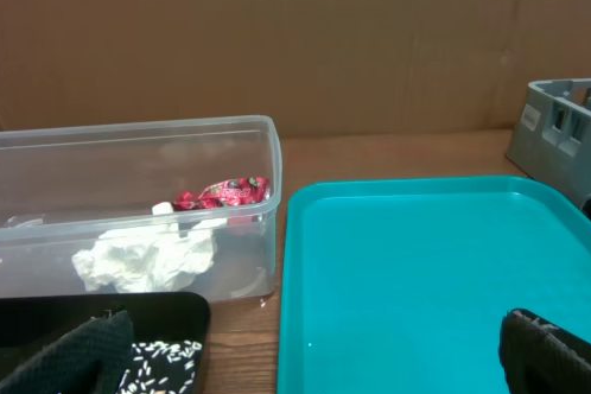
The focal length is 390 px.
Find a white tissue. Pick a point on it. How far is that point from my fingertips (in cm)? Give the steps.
Where the fingertips would meet: pixel (314, 324), depth ~ 9.5 cm
White tissue: pixel (141, 259), depth ~ 27.9 cm
Forward = object depth - fingertip depth = 27.9 - 9.5 = 18.4 cm
Right of the fingertips ~ -12.7 cm
Down from the fingertips ~ 1.8 cm
Straight-line distance = sqrt(forward**2 + right**2 + down**2) = sqrt(18.4**2 + (-12.7)**2 + 1.8**2) = 22.4 cm
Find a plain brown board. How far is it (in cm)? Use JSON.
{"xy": [349, 53], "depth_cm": 55.8}
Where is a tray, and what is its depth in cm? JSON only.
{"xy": [420, 255], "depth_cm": 36.5}
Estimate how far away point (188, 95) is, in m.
0.586
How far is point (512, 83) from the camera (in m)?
0.596
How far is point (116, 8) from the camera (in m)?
0.520
